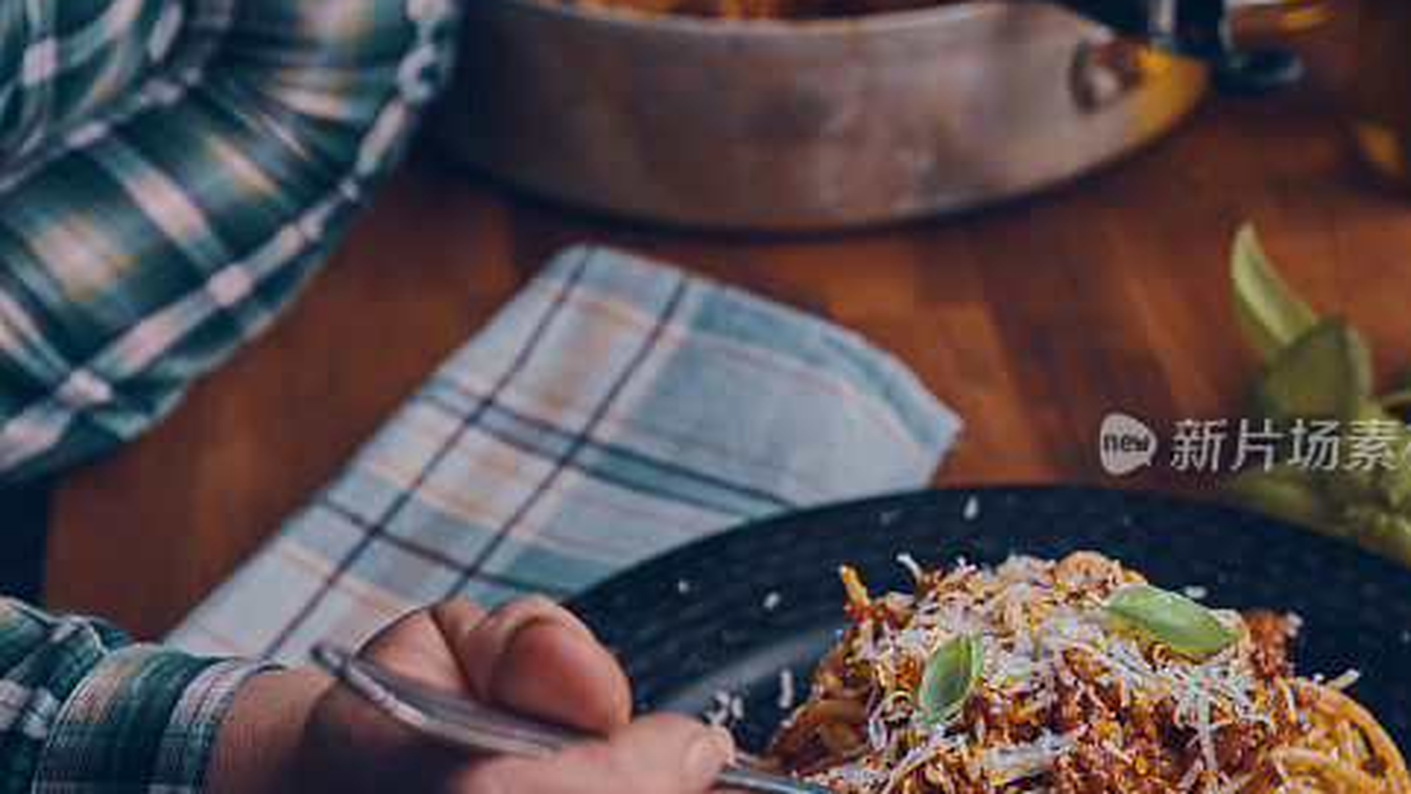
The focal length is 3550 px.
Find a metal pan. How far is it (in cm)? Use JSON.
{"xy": [844, 74], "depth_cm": 100.4}
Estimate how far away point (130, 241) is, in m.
0.972
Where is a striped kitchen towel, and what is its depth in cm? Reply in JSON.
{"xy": [581, 452], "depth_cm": 96.3}
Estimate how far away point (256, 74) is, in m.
1.020
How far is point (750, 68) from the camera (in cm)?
100.0
